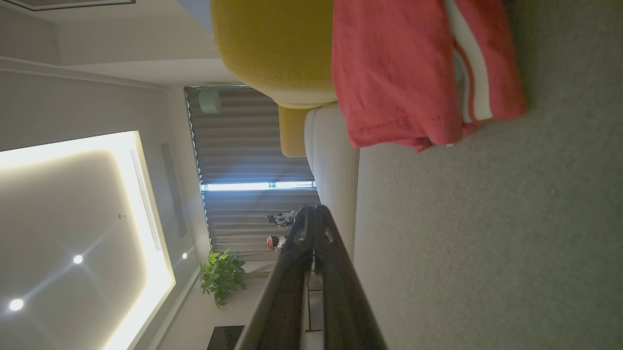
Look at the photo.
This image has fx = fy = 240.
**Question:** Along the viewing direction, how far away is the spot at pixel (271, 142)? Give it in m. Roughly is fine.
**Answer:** Approx. 3.85 metres

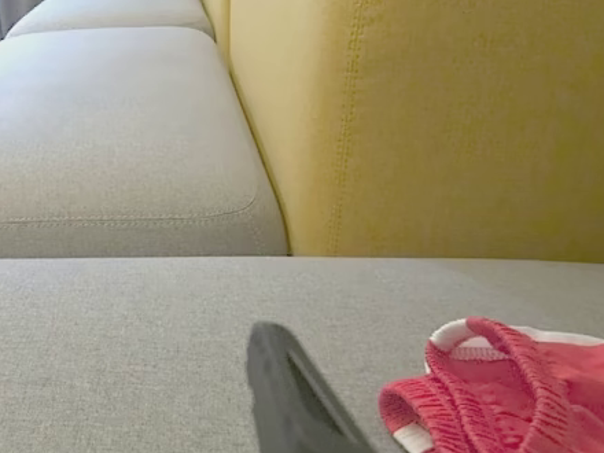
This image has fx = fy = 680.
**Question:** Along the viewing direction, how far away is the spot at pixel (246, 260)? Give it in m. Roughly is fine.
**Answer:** Approx. 0.53 metres

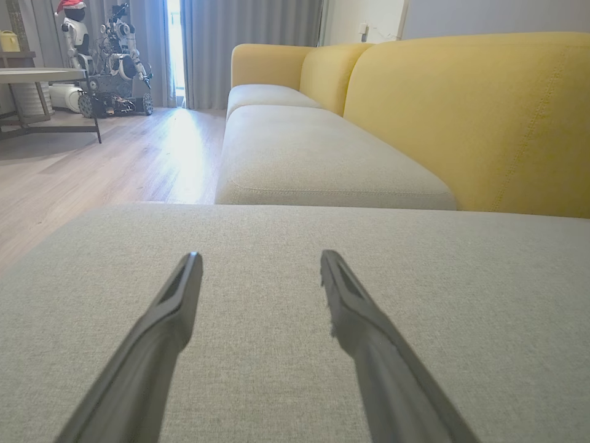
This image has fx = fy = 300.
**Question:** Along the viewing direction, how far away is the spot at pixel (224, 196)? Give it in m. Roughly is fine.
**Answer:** Approx. 0.68 metres

